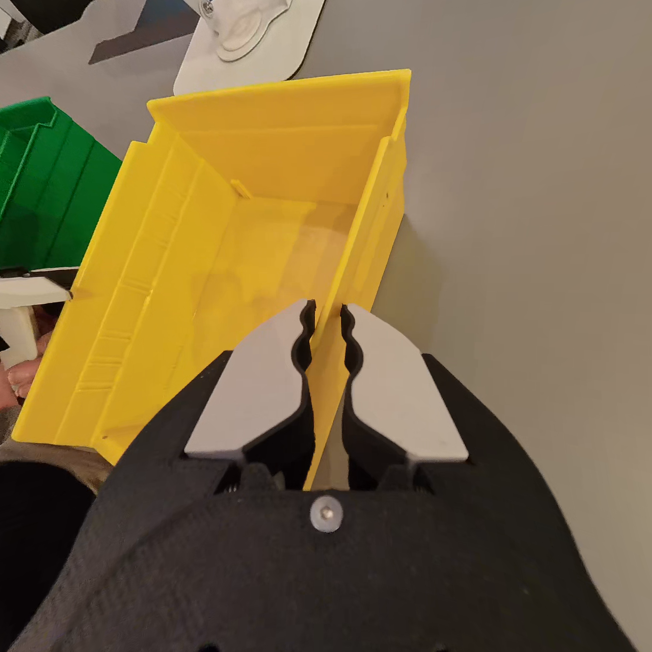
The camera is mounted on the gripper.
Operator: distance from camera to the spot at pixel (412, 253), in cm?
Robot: roughly 21.9 centimeters
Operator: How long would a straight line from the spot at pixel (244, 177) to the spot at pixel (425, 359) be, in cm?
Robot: roughly 25.7 centimeters
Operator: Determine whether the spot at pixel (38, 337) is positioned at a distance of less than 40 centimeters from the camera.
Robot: yes
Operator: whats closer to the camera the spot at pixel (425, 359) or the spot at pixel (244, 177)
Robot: the spot at pixel (425, 359)
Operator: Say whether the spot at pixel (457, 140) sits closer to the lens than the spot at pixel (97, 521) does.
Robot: no
